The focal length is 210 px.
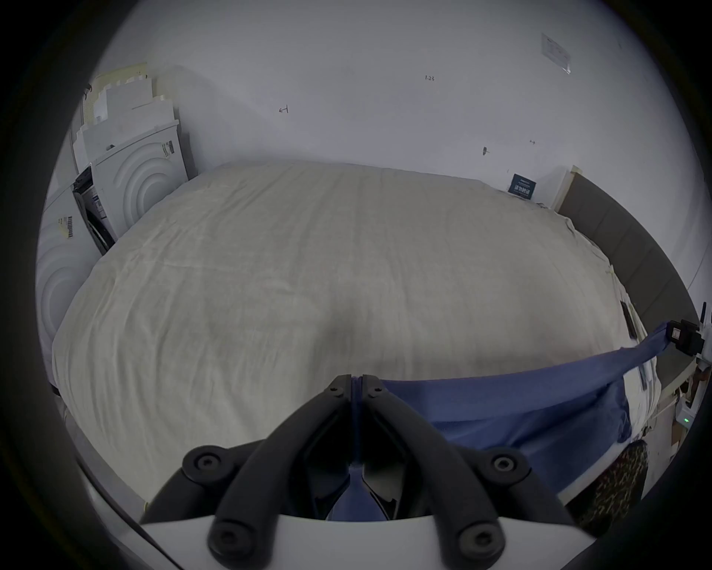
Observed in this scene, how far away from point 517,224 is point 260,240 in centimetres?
78.6

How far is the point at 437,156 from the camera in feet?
2.774

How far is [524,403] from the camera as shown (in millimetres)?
138

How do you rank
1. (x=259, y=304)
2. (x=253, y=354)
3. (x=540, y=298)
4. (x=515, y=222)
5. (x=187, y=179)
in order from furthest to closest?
1. (x=187, y=179)
2. (x=515, y=222)
3. (x=540, y=298)
4. (x=259, y=304)
5. (x=253, y=354)

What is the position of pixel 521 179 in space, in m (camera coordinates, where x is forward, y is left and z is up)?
(0.833, -0.921, 0.590)

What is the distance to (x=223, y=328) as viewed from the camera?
0.267m

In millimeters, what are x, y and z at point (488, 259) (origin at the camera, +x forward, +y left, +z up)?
(416, -299, 59)

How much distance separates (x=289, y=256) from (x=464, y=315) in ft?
1.060

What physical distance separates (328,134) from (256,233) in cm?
72.6

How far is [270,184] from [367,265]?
510mm

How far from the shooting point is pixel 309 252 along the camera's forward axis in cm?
38.5

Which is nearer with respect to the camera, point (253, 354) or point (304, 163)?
point (253, 354)

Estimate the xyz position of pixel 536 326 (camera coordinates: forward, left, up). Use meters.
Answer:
(0.302, -0.347, -0.078)

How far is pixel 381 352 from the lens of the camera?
0.872 feet

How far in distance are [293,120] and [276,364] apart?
104.6 cm

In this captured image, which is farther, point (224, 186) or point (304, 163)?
point (304, 163)

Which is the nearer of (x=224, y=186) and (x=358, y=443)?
(x=358, y=443)

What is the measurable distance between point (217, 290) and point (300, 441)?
0.341m

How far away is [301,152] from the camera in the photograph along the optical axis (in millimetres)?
888

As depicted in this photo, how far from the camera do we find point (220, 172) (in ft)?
2.502

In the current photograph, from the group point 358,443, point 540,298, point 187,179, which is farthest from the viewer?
point 187,179

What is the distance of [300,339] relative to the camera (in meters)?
0.271

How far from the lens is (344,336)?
10.94 inches
